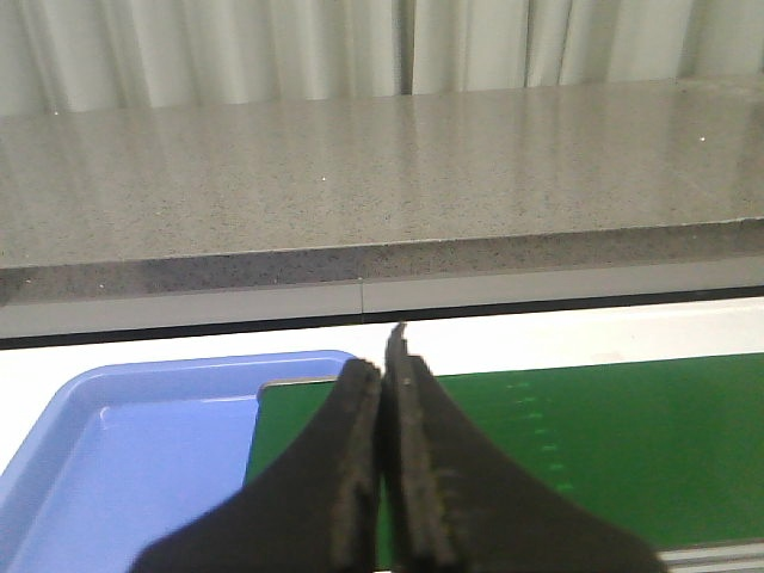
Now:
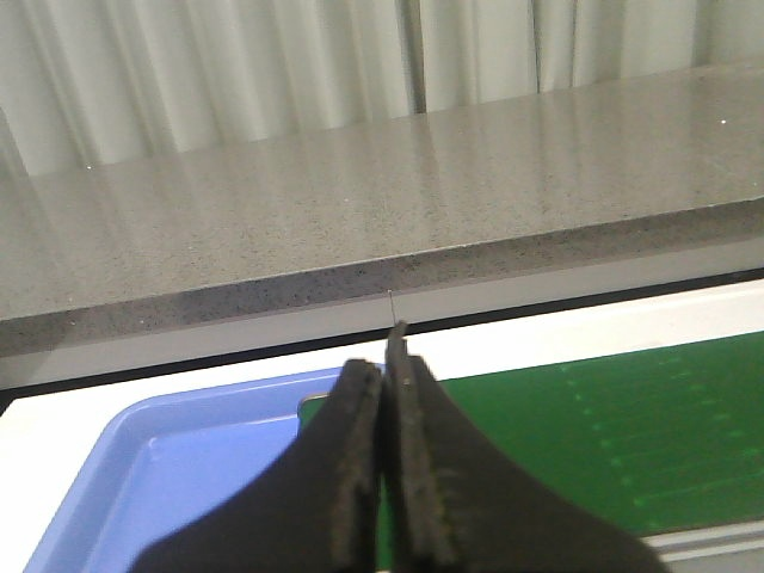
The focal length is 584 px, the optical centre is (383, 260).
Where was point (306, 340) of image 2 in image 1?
[268, 319]
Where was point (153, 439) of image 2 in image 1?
[105, 409]
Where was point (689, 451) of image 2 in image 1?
[640, 471]
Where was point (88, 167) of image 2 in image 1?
[55, 113]
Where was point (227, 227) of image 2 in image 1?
[198, 194]
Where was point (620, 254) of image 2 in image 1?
[590, 263]
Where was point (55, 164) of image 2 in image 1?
[20, 105]
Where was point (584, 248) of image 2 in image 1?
[556, 254]
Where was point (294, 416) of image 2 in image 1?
[252, 397]
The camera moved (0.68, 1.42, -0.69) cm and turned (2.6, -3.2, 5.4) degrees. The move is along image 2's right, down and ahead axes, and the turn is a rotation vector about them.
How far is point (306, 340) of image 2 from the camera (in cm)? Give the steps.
Same point in image 1: (268, 319)
Lens distortion: small
With the camera's turn undone = (268, 319) rotated by (-2.6, 3.2, -5.4) degrees = (308, 354)
Shift in y = 354 - 340 = 14 px
Pixels from centre = 354 - 260 = 94 px
Depth = (focal length * move down - pixels from centre * move ahead) / shift = (584 * 1.42 - 94 * (-0.69)) / 14 = (829.28 - (-64.86)) / 14 = 894.14 / 14 = 63.9 cm
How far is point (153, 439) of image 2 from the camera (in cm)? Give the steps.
Same point in image 1: (105, 409)
Lens distortion: small
With the camera's turn undone = (105, 409) rotated by (-2.6, 3.2, -5.4) degrees = (157, 457)
Shift in y = 457 - 439 = 18 px
Pixels from centre = 457 - 260 = 197 px
Depth = (focal length * move down - pixels from centre * move ahead) / shift = (584 * 1.42 - 197 * (-0.69)) / 18 = (829.28 - (-135.93)) / 18 = 965.21 / 18 = 53.6 cm
